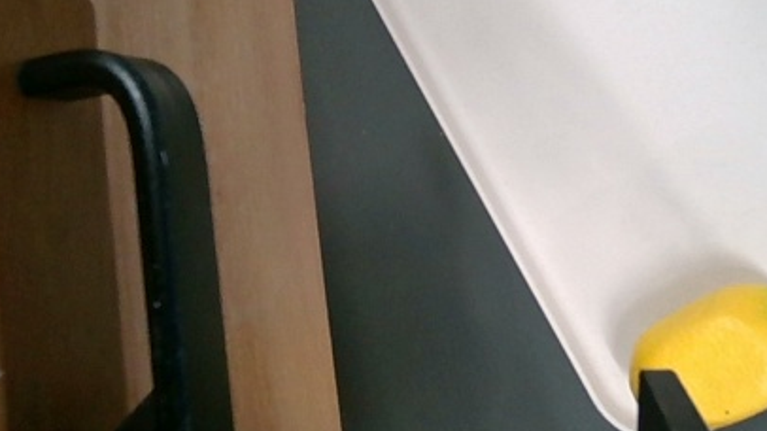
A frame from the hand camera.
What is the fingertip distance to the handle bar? Roughly 58 mm
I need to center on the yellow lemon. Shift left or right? Right
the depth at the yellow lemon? Roughly 307 mm
